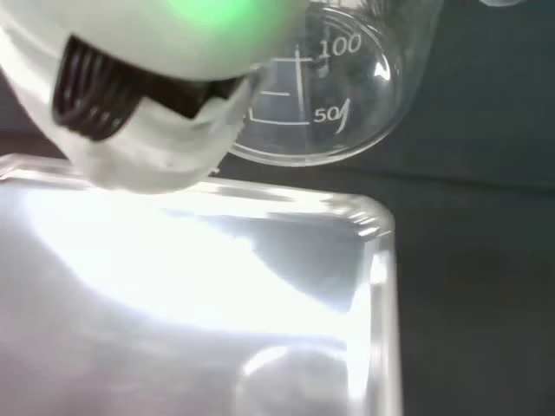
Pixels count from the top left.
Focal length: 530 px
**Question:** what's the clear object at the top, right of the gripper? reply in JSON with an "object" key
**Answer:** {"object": "beaker"}

**Question:** How much more distant from the viewpoint is the spot at pixel (x=13, y=234) than the spot at pixel (x=275, y=337)? Round it. Use a full sentence.
**Answer:** Taking the spot at pixel (x=275, y=337) as the reference, the spot at pixel (x=13, y=234) is farther away by 2 inches.

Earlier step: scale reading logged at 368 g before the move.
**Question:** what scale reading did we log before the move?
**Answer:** The logged scale reading was 368 g.

**Question:** What is the depth value of the spot at pixel (x=402, y=354)? Round it. Use a full sentence.
**Answer:** From where the picture was taken, the spot at pixel (x=402, y=354) is about 10 inches away.

**Question:** How far back from the lens is the shiny steel pan near (x=208, y=303)? Round it. Use a full sentence.
**Answer:** The shiny steel pan near (x=208, y=303) sits 11 inches from the camera.

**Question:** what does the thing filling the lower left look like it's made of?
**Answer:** It looks like shiny metal, probably steel.

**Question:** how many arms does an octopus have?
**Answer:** An octopus has eight arms.

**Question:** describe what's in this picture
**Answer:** A white gripper part with a green glow hangs near a clear graduated beaker and a shiny metal tray on a dark surface.

**Question:** Work out which of the spot at pixel (x=320, y=283) and the spot at pixel (x=345, y=393) is closer to the camera. Use a full sentence.
**Answer:** Checking the spot at pixel (x=320, y=283) against the spot at pixel (x=345, y=393), the one with less depth is the spot at pixel (x=345, y=393).

